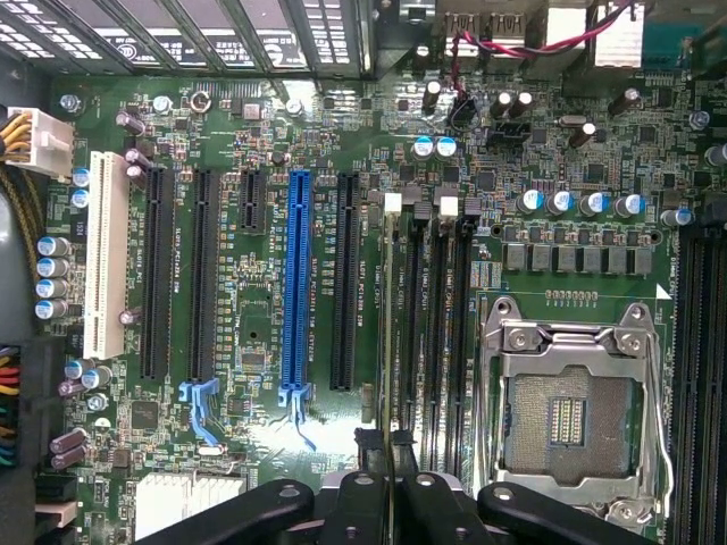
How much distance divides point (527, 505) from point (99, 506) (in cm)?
19.5

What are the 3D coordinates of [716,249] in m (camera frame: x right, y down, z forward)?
(0.146, -0.012, 0.182)

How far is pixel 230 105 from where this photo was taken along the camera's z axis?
19.4 centimetres

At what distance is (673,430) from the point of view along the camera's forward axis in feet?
0.612

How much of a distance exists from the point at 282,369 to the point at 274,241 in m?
0.055

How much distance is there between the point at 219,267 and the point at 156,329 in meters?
0.038

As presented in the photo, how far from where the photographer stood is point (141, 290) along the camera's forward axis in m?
0.196

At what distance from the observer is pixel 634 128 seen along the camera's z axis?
0.617 feet

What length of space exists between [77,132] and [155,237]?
0.061 meters

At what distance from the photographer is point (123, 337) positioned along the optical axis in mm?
193

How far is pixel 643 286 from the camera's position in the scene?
0.616 feet

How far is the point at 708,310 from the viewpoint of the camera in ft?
0.611

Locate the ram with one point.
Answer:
(387, 332)

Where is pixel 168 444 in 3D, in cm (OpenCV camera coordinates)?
(-8.6, 7.4, 19.6)

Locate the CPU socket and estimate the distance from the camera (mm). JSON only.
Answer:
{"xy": [568, 413], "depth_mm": 187}

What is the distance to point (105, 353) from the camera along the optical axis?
182mm
